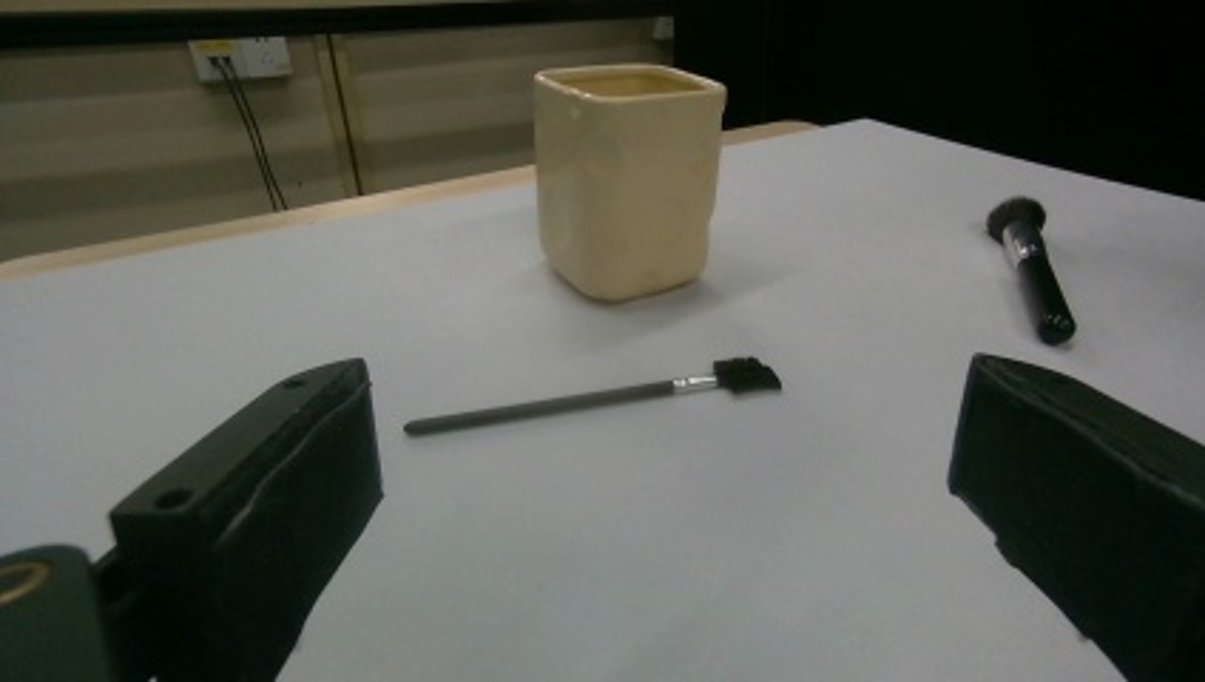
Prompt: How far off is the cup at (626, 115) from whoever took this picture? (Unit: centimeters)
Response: 27.8 cm

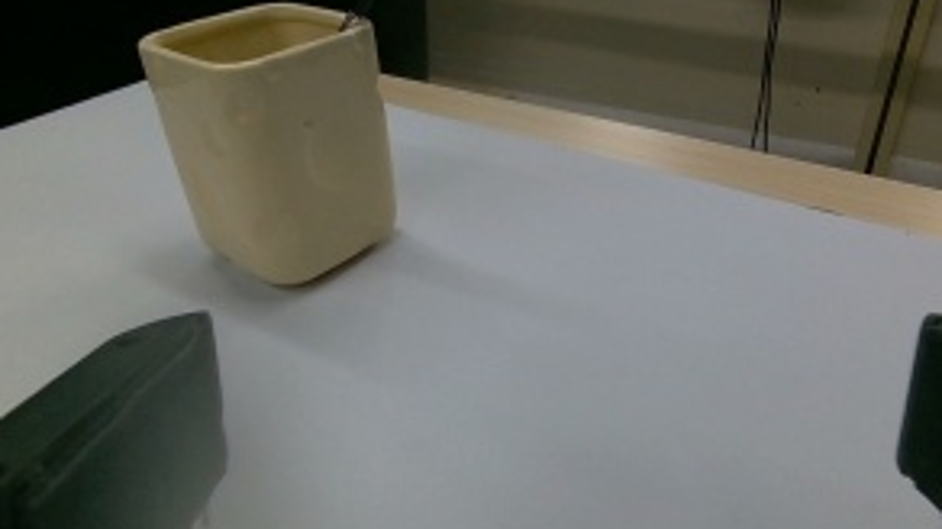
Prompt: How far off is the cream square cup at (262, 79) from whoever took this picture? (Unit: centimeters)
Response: 27.0 cm

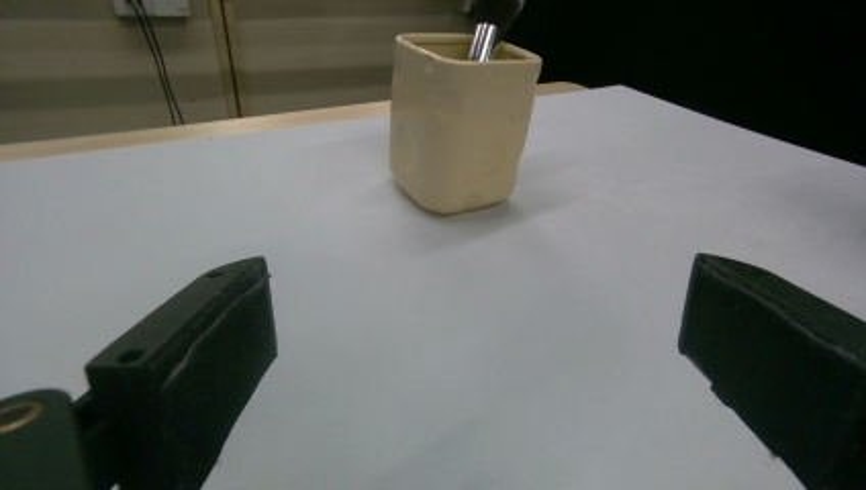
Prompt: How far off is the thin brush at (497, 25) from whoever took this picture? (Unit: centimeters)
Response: 30.8 cm

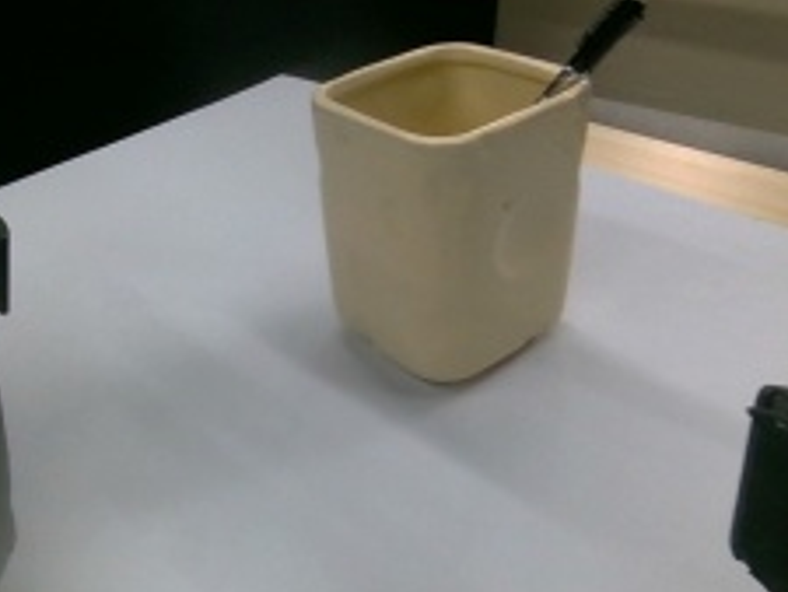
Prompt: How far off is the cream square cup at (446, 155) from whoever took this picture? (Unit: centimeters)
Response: 24.2 cm

